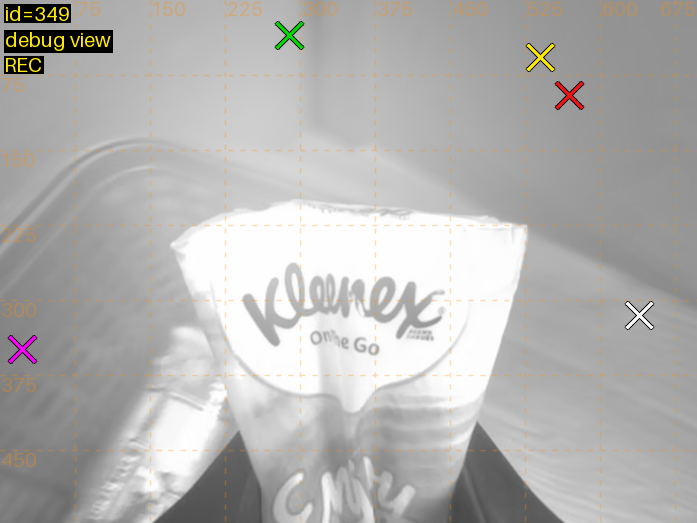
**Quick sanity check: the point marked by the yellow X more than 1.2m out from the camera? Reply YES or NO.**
NO.

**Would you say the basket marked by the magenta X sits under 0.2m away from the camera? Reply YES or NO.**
NO.

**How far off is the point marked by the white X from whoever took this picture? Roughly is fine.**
The point marked by the white X appears at a camera distance of 0.60m.

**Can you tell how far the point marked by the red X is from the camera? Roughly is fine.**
Along the camera's viewing axis, the point marked by the red X is 0.51m out.

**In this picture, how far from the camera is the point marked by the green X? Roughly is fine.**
The point marked by the green X appears at a camera distance of 0.63m.

